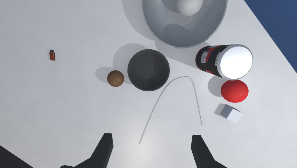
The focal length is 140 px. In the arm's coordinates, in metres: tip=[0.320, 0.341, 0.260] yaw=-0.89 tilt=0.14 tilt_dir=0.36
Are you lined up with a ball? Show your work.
Ball: pixel (115, 78)
Spot straight below the gripper: (147, 79)
Gap right in the picture ≈ -0.078 m
Gap up in the picture ≈ 0.010 m
Picture right, in the arm's axes = (cos(yaw), sin(yaw)) = (cos(-0.89), sin(-0.89)) = (0.629, -0.777)
Picture up, in the arm's axes = (-sin(yaw), cos(yaw)) = (0.777, 0.629)
Move = gap right × picture right + gap up × picture up = -0.078 × (0.629, -0.777) + 0.010 × (0.777, 0.629) = (-0.041, 0.067) m
Target = tip + move = (0.320, 0.341) + (-0.041, 0.067) = (0.279, 0.408) m
Distance to move = √((-0.041)² + 0.067²) = 0.079 m
Lined up (within 0.02 m)? 0.079 ≥ 0.02, so no
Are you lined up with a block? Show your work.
Block: pixel (231, 113)
Spot straight below the gripper: (147, 79)
Gap right in the picture ≈ 0.224 m
Gap up in the picture ≈ -0.089 m
Picture right, in the arm's axes = (cos(yaw), sin(yaw)) = (cos(-0.89), sin(-0.89)) = (0.629, -0.777)
Picture up, in the arm's axes = (-sin(yaw), cos(yaw)) = (0.777, 0.629)
Move = gap right × picture right + gap up × picture up = 0.224 × (0.629, -0.777) + (-0.089) × (0.777, 0.629) = (0.072, -0.230) m
Target = tip + move = (0.320, 0.341) + (0.072, -0.230) = (0.392, 0.111) m
Distance to move = √(0.072² + (-0.230)²) = 0.241 m
Lined up (within 0.02 m)? 0.241 ≥ 0.02, so no
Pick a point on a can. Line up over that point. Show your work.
Can: pixel (225, 61)
Spot straight below the gripper: (147, 79)
Gap right in the picture ≈ 0.137 m
Gap up in the picture ≈ 0.059 m
Picture right, in the arm's axes = (cos(yaw), sin(yaw)) = (cos(-0.89), sin(-0.89)) = (0.629, -0.777)
Picture up, in the arm's axes = (-sin(yaw), cos(yaw)) = (0.777, 0.629)
Move = gap right × picture right + gap up × picture up = 0.137 × (0.629, -0.777) + 0.059 × (0.777, 0.629) = (0.132, -0.069) m
Target = tip + move = (0.320, 0.341) + (0.132, -0.069) = (0.452, 0.272) m
Distance to move = √(0.132² + (-0.069)²) = 0.149 m
Lined up before the move (within 0.02 m)? 0.149 ≥ 0.02, so no
